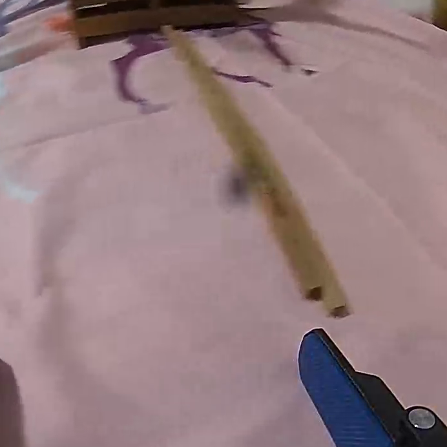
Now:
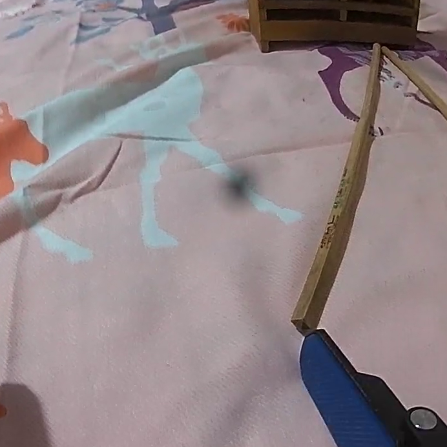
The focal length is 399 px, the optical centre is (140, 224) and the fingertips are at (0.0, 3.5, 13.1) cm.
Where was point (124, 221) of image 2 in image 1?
out of view
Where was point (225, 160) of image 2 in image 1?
out of view
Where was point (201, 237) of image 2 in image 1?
out of view
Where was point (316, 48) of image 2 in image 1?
[126, 38]
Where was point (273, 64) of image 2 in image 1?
[75, 59]
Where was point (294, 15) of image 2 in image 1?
[105, 9]
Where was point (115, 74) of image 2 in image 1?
out of view
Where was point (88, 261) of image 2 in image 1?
out of view
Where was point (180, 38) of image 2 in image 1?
[4, 45]
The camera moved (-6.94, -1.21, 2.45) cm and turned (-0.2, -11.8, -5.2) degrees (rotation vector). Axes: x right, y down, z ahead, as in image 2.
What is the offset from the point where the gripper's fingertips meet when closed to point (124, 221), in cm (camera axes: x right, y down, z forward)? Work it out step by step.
In image 1: out of view, so can't triangulate
Depth ≈ 16.6 cm
Right of the camera = (x - centre x) × depth / focal length = (124 - 140) × 16.6 / 399 = -0.7 cm
Down from the camera = (y - centre y) × depth / focal length = (221 - 224) × 16.6 / 399 = -0.1 cm
Offset = (right, down, depth) - fingertips = (-0.7, -0.1, 16.6) - (0.0, 3.5, 13.1) = (-0.7, -3.6, 3.5) cm
If I closed now, would that point be between the fingertips? no
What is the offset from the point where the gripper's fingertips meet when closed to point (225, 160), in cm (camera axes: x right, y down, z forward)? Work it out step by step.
In image 1: out of view, so can't triangulate
Depth ≈ 18.4 cm
Right of the camera = (x - centre x) × depth / focal length = (225 - 140) × 18.4 / 399 = 3.9 cm
Down from the camera = (y - centre y) × depth / focal length = (160 - 224) × 18.4 / 399 = -3.0 cm
Offset = (right, down, depth) - fingertips = (3.9, -3.0, 18.4) - (0.0, 3.5, 13.1) = (3.9, -6.5, 5.3) cm
If I closed now, would that point be between the fingertips? no
